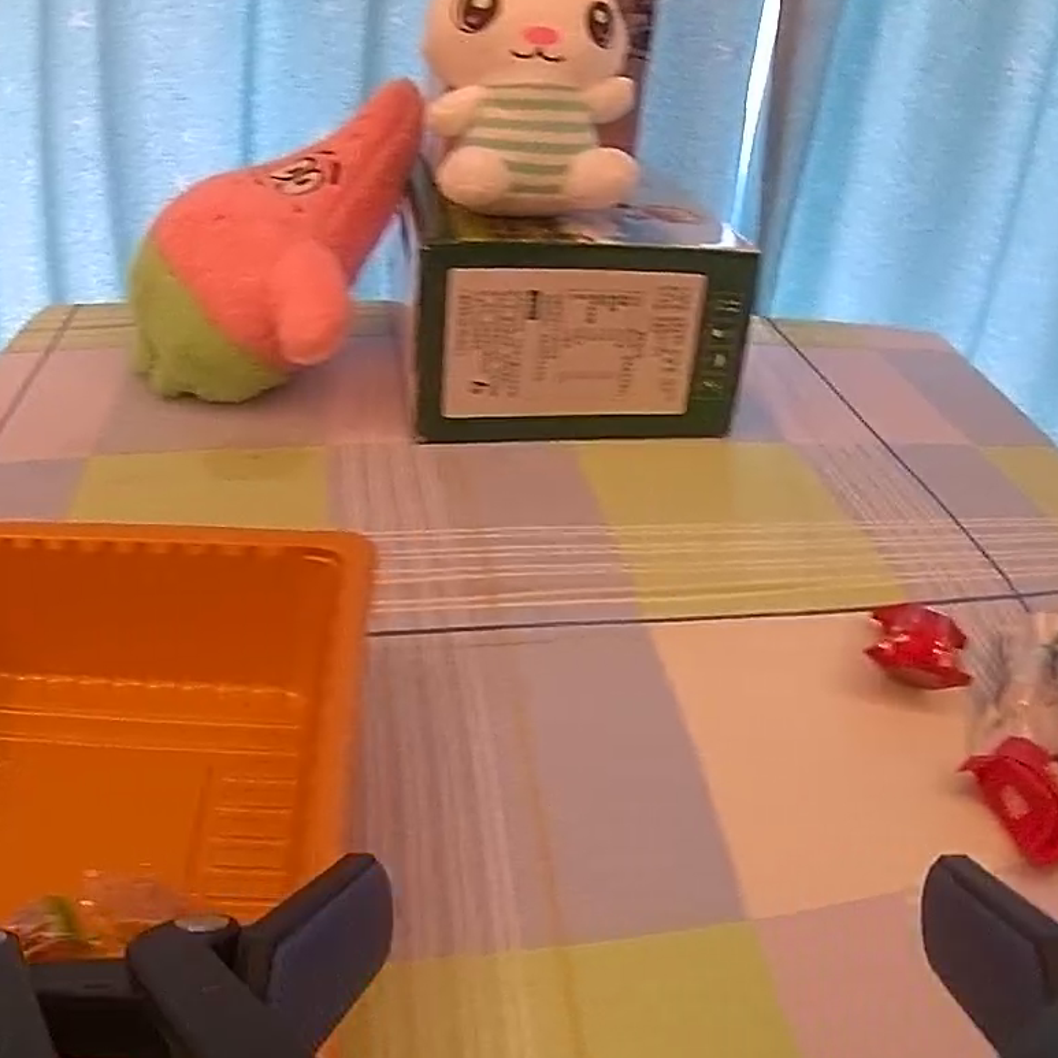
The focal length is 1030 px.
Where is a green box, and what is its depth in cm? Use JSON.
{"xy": [607, 323], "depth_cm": 59.0}
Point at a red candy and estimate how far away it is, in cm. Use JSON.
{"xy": [919, 650], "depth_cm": 46.9}
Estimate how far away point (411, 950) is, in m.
0.335
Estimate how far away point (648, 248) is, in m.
0.568
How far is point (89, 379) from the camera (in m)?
0.614
